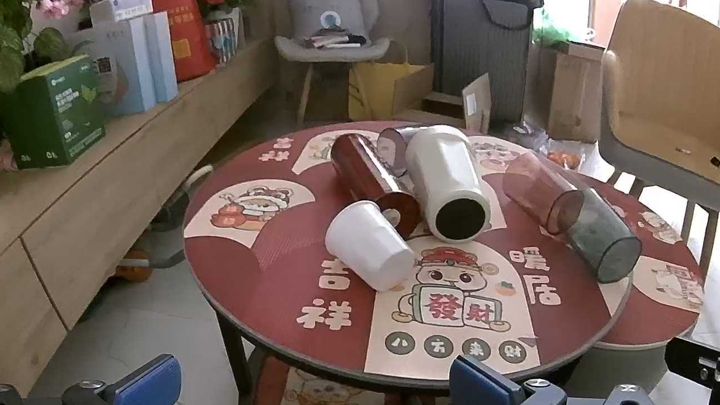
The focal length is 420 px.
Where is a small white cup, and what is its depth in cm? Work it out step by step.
Position in the image: (362, 237)
Opposite edges: (340, 212), (395, 284)
Span in the image = √((395 - 340)² + (284 - 212)²) = 91 px
Physical span ≈ 8.1 cm
Distance from the camera = focal length · physical span / span in the image = 420 · 8.1 / 91 = 37.4 cm
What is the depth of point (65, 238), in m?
0.65
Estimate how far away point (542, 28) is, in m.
1.56
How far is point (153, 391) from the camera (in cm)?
11.0
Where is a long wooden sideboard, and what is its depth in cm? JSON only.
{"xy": [19, 277], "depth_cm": 53.9}
